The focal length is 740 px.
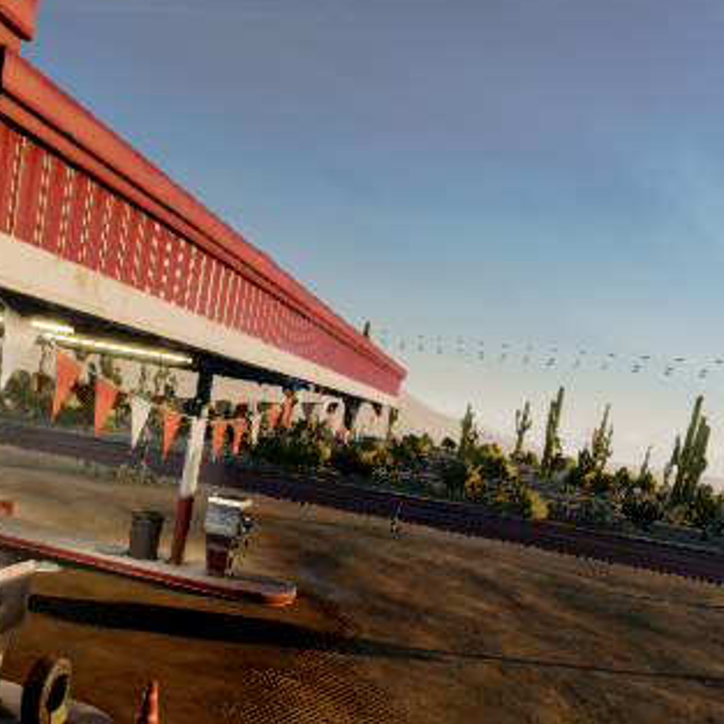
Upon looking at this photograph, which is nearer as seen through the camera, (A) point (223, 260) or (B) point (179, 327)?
(B) point (179, 327)

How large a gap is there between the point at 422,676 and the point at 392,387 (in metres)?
6.15

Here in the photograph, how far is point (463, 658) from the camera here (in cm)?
1181

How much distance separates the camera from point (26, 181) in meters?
3.11

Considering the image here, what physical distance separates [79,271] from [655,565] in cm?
2362

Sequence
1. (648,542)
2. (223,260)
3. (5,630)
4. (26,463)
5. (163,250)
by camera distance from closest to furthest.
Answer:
(163,250)
(223,260)
(5,630)
(26,463)
(648,542)

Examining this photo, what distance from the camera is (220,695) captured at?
869cm

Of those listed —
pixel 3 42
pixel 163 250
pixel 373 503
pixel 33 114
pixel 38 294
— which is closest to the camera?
pixel 3 42

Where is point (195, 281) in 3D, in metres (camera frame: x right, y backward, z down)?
(-1.09, -4.88, -0.49)

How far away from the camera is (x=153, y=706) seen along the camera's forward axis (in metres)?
6.97

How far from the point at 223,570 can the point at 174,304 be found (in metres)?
10.0

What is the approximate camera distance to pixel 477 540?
2298cm

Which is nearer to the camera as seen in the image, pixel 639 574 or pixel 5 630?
pixel 5 630

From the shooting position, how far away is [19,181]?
306 cm

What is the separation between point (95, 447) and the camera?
30.6 metres

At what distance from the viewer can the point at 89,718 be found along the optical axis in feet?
22.6

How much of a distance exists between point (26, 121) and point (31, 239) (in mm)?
458

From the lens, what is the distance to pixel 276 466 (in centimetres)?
3624

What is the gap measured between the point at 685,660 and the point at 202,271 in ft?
42.2

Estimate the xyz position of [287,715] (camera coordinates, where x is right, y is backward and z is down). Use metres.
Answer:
(-0.91, -8.37, 4.32)

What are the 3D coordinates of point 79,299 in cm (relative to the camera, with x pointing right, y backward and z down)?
(-134, -353, -27)

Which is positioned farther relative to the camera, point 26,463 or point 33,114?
point 26,463

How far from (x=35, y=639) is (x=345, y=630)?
526 cm
